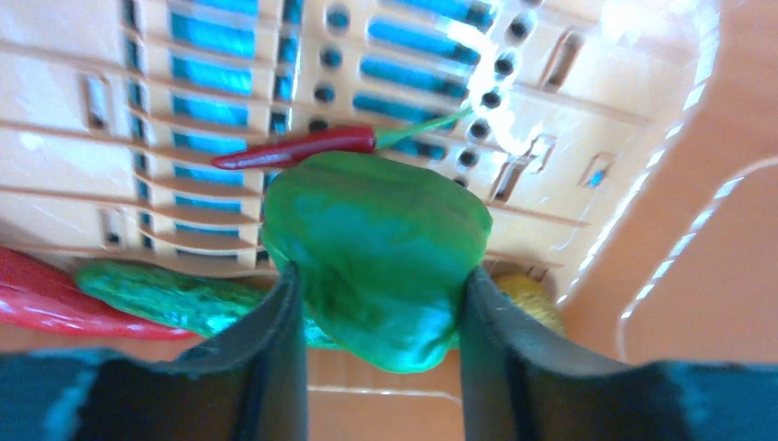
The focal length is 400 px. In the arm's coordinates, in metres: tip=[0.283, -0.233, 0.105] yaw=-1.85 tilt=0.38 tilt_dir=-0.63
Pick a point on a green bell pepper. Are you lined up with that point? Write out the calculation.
Green bell pepper: pixel (382, 229)
Going straight down, the gripper lands at: (390, 271)
Error right in the image ≈ -0.004 m
Error up in the image ≈ 0.025 m
Image right, in the arm's axes = (cos(yaw), sin(yaw)) = (cos(-1.85), sin(-1.85)) = (-0.276, -0.961)
Image up, in the arm's axes = (-sin(yaw), cos(yaw)) = (0.961, -0.276)
Move = error right × image right + error up × image up = -0.004 × (-0.276, -0.961) + 0.025 × (0.961, -0.276) = (0.025, -0.003) m
New position = tip + move = (0.283, -0.233) + (0.025, -0.003) = (0.308, -0.236) m
Distance to move = √(0.025² + (-0.003)²) = 0.025 m
Lined up (within 0.02 m)? 0.025 ≥ 0.02, so no
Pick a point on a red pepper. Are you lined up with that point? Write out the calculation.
Red pepper: pixel (282, 153)
Going straight down, the gripper lands at: (390, 271)
Error right in the image ≈ -0.043 m
Error up in the image ≈ 0.026 m
Image right, in the arm's axes = (cos(yaw), sin(yaw)) = (cos(-1.85), sin(-1.85)) = (-0.276, -0.961)
Image up, in the arm's axes = (-sin(yaw), cos(yaw)) = (0.961, -0.276)
Move = error right × image right + error up × image up = -0.043 × (-0.276, -0.961) + 0.026 × (0.961, -0.276) = (0.037, 0.034) m
New position = tip + move = (0.283, -0.233) + (0.037, 0.034) = (0.320, -0.199) m
Distance to move = √(0.037² + 0.034²) = 0.050 m
Lined up (within 0.02 m)? 0.050 ≥ 0.02, so no
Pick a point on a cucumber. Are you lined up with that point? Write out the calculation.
Cucumber: pixel (193, 303)
Going straight down, the gripper lands at: (390, 271)
Error right in the image ≈ -0.094 m
Error up in the image ≈ -0.043 m
Image right, in the arm's axes = (cos(yaw), sin(yaw)) = (cos(-1.85), sin(-1.85)) = (-0.276, -0.961)
Image up, in the arm's axes = (-sin(yaw), cos(yaw)) = (0.961, -0.276)
Move = error right × image right + error up × image up = -0.094 × (-0.276, -0.961) + (-0.043) × (0.961, -0.276) = (-0.015, 0.102) m
New position = tip + move = (0.283, -0.233) + (-0.015, 0.102) = (0.268, -0.131) m
Distance to move = √((-0.015)² + 0.102²) = 0.103 m
Lined up (within 0.02 m)? 0.103 ≥ 0.02, so no
